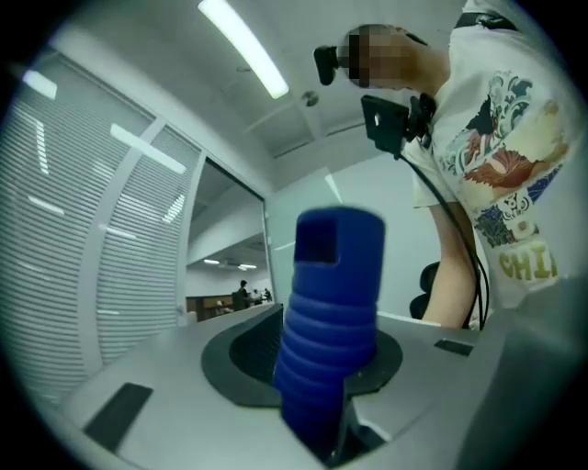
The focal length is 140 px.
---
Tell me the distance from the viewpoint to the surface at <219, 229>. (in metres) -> 3.3 m
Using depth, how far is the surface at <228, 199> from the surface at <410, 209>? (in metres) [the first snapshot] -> 3.8 m
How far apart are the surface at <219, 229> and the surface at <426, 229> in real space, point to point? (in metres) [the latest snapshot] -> 4.0 m
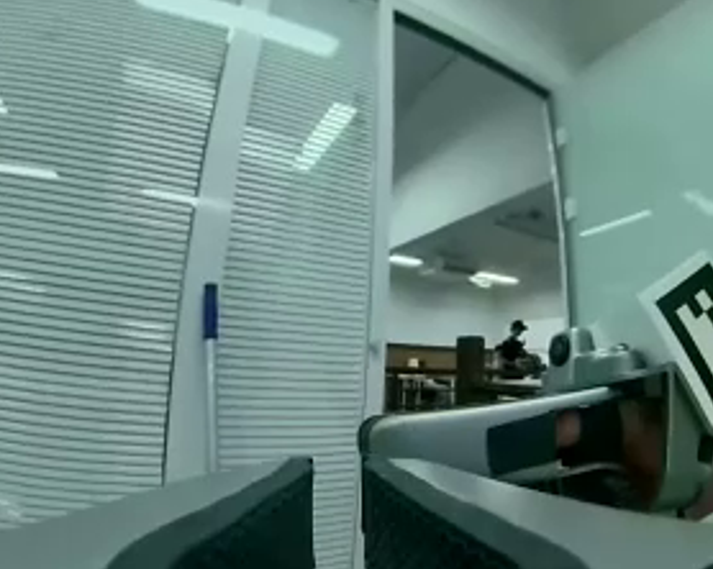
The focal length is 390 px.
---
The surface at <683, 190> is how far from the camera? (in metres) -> 1.3 m
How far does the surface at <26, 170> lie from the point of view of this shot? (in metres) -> 0.7 m
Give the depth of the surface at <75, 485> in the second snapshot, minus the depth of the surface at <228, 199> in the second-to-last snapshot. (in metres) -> -2.7 m
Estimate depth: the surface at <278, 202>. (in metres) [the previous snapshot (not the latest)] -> 1.8 m
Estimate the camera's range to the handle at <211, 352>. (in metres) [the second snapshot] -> 0.9 m
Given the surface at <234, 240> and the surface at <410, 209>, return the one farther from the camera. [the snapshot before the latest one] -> the surface at <234, 240>
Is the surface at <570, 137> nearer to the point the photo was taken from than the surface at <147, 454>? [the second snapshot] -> no
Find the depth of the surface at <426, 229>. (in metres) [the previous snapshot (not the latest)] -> 1.2 m
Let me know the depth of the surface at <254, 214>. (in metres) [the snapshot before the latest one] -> 2.9 m
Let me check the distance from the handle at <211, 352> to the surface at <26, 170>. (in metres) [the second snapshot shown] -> 0.7 m
